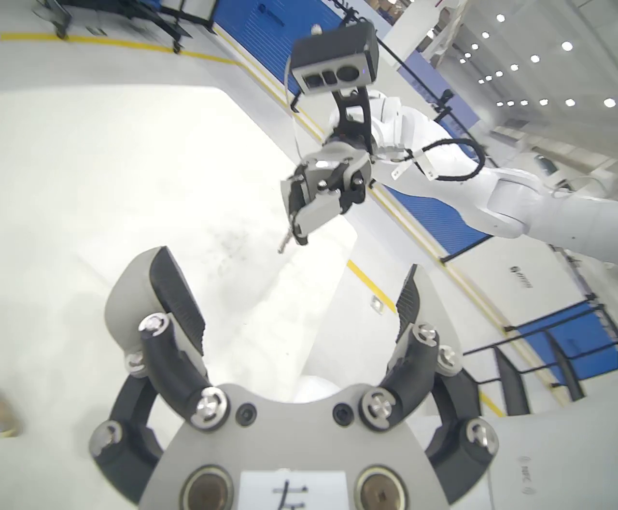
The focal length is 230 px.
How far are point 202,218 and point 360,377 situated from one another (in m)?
1.416

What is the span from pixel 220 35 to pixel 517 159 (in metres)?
5.216

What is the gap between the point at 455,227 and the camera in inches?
113.79

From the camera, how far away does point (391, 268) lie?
7.523 feet

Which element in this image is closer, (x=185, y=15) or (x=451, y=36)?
(x=185, y=15)

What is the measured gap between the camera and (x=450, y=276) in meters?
3.123

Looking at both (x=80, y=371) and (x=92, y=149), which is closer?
(x=80, y=371)

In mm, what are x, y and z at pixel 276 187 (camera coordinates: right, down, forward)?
(-56, -164, 555)

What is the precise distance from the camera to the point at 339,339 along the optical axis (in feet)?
4.770

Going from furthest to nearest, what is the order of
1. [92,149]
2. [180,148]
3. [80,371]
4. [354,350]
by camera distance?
1. [354,350]
2. [180,148]
3. [92,149]
4. [80,371]

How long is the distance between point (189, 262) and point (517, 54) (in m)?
6.606

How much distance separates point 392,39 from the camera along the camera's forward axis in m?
3.509

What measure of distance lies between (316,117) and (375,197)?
129.0 centimetres

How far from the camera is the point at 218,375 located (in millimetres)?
276

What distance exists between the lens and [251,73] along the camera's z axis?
8.929 feet

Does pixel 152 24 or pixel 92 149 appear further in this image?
pixel 152 24

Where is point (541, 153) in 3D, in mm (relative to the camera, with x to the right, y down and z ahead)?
(4362, -1825, 3797)

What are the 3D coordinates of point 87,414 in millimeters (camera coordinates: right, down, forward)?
(-191, 143, 190)

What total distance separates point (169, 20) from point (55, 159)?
313.5 cm

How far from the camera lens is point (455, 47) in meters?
4.174

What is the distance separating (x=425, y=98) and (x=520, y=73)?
3702 mm

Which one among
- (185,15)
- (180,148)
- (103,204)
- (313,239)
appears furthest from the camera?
(185,15)

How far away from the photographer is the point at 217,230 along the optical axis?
37.9cm
